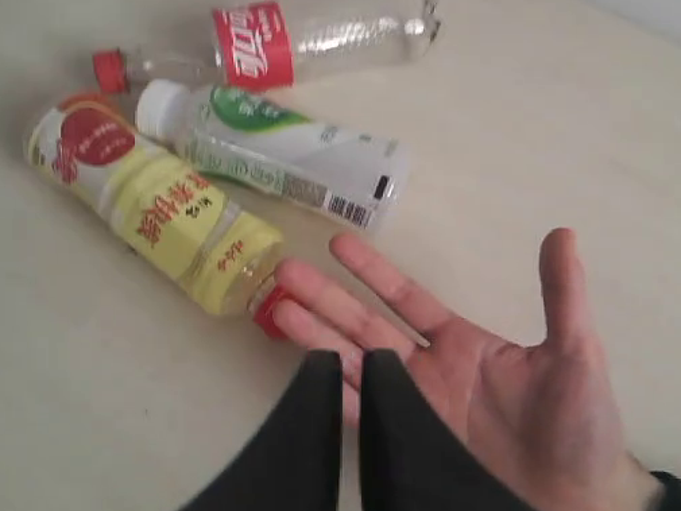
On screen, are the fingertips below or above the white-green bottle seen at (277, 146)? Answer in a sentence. In the photo, the fingertips are below the white-green bottle seen at (277, 146).
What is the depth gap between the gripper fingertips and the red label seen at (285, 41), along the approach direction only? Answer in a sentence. Looking down the gripper's axis, the fingertips are behind the red label seen at (285, 41) by 0.350 meters.
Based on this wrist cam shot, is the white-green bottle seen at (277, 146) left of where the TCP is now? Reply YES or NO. YES.
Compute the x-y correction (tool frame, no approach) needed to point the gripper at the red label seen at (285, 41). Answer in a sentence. You point straight at the red label seen at (285, 41) after moving 0.039 meters to the left and 0.027 meters up.
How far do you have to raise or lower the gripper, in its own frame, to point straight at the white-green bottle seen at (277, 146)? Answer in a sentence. The up/down move of the end effector in its own frame that lines it up with the white-green bottle seen at (277, 146) is 0.027 meters down.
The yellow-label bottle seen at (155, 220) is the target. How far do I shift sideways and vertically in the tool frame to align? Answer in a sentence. The sideways and vertical offset from the gripper's axis to the yellow-label bottle seen at (155, 220) is 0.106 meters to the left and 0.059 meters down.
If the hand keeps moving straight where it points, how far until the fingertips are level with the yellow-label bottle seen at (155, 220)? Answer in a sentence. Ignoring sideways offset, the yellow-label bottle seen at (155, 220) is ahead of the fingertips along the approach axis by 0.245 meters.
